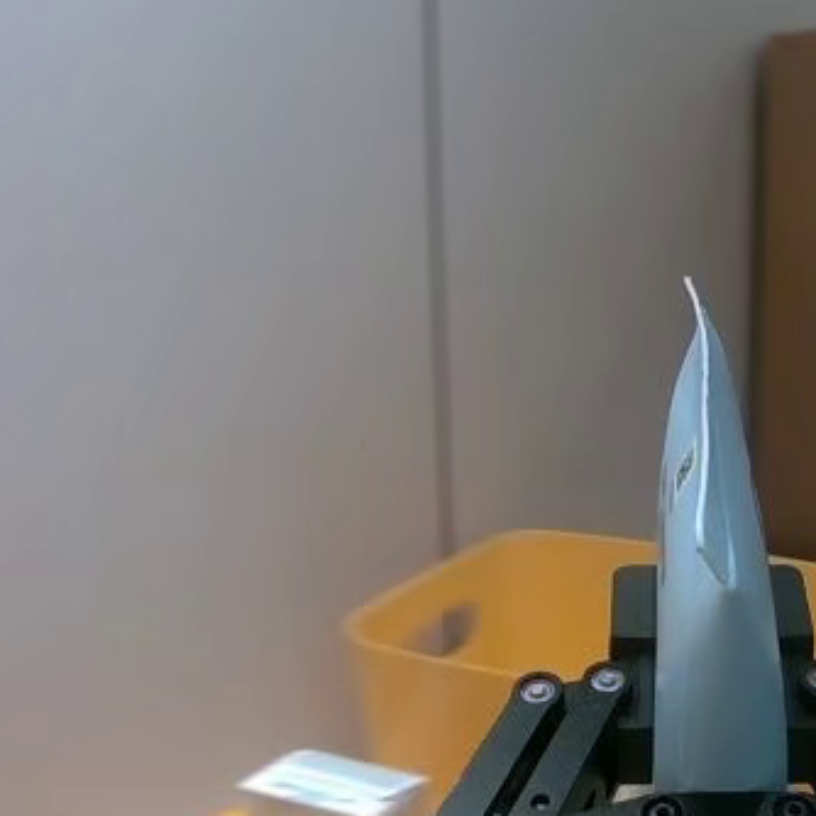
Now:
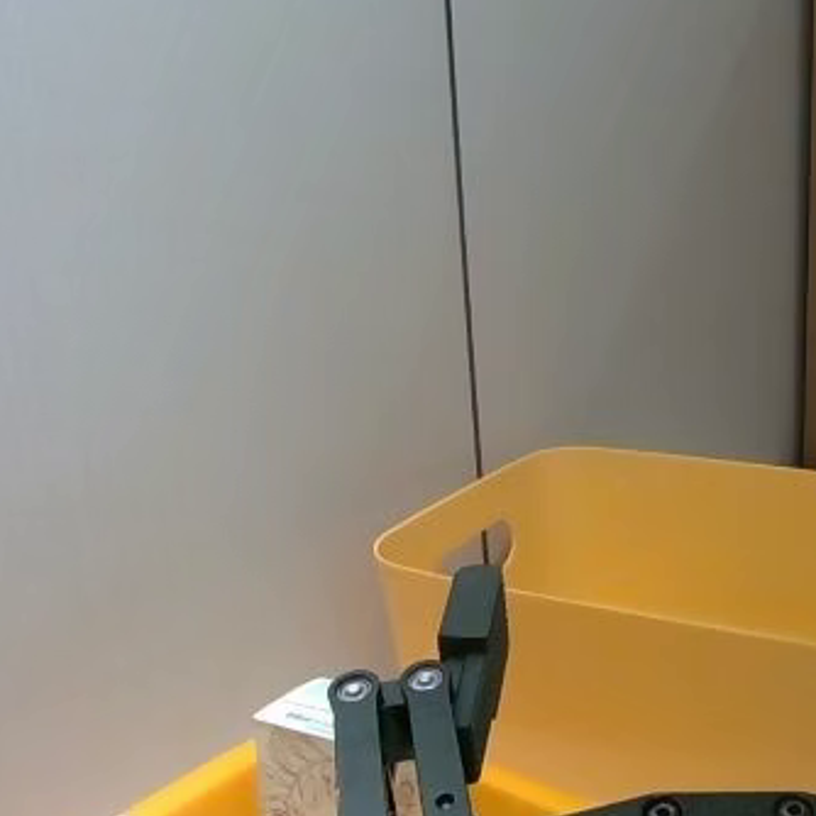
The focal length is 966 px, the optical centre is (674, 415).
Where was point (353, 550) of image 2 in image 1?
[324, 631]
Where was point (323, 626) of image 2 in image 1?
[295, 702]
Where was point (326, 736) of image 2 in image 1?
[314, 803]
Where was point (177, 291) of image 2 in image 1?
[178, 385]
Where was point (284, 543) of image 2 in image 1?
[263, 621]
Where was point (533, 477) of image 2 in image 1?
[497, 559]
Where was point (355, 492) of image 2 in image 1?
[330, 573]
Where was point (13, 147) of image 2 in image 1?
[42, 256]
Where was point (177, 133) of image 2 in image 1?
[186, 241]
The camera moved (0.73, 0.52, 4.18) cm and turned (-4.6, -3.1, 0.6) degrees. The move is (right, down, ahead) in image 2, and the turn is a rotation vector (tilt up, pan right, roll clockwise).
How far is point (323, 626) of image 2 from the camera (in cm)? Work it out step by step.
Same point in image 1: (295, 702)
Lens distortion: small
Without the rotation = (295, 702) rotated by (4.6, 3.1, -0.6) degrees = (364, 618)
Parallax in x = 364 - 323 = 41 px
Pixels from centre = 364 - 674 = -310 px
Depth = (focal length * move right - pixels from centre * move ahead) / parallax = (966 * 0.73 - (-310) * 4.18) / 41 = (705.18 - (-1295.8)) / 41 = 2000.98 / 41 = 48.8 cm
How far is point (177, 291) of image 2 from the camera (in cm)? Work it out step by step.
Same point in image 1: (178, 385)
Lens distortion: small
Without the rotation = (178, 385) rotated by (4.6, 3.1, -0.6) degrees = (239, 314)
Parallax in x = 239 - 177 = 62 px
Pixels from centre = 239 - 674 = -435 px
Depth = (focal length * move right - pixels from centre * move ahead) / parallax = (966 * 0.73 - (-435) * 4.18) / 62 = (705.18 - (-1818.3)) / 62 = 2523.48 / 62 = 40.7 cm
